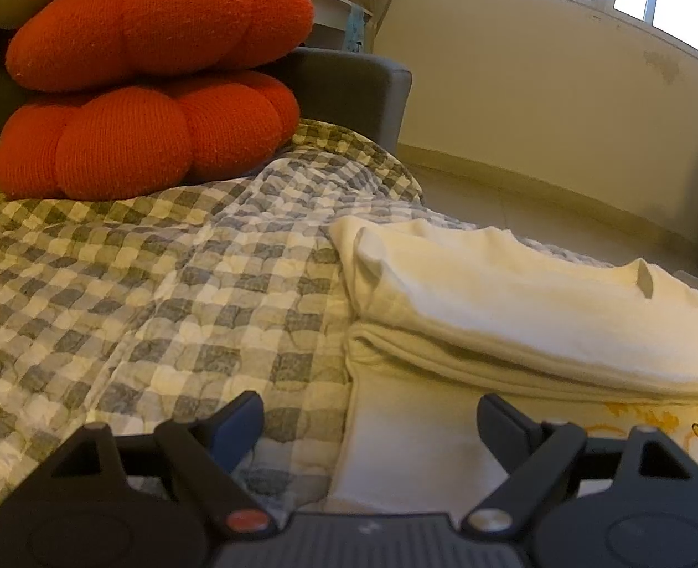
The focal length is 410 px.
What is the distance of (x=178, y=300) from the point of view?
0.211 metres

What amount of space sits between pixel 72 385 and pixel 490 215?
1.673 metres

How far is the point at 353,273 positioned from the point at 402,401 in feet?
0.260

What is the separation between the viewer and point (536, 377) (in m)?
0.178

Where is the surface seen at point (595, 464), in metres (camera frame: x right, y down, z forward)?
(0.059, 0.043, 0.079)

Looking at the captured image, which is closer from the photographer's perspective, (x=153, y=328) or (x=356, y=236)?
(x=153, y=328)

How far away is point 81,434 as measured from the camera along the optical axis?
0.079 meters

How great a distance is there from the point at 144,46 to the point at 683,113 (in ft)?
7.920

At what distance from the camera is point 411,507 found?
0.124 meters

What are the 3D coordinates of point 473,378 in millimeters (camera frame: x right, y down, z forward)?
(55, 42, 175)

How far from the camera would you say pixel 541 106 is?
5.904 ft

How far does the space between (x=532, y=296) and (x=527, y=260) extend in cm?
5.4

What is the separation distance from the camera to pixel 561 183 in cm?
194.6

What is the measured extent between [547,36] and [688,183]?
112.4 centimetres

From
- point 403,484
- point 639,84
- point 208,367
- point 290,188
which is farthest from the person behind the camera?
point 639,84

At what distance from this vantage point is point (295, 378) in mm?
173

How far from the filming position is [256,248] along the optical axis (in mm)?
259

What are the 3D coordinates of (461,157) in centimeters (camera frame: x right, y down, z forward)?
(58.7, -66.8, 204.5)

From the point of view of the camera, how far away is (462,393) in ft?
0.574

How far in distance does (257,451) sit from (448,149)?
213.3 centimetres

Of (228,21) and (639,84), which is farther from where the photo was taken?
(639,84)

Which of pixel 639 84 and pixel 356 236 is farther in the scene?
pixel 639 84

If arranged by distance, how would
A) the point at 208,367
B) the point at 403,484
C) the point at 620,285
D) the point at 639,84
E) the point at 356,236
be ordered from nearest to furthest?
the point at 403,484
the point at 208,367
the point at 356,236
the point at 620,285
the point at 639,84
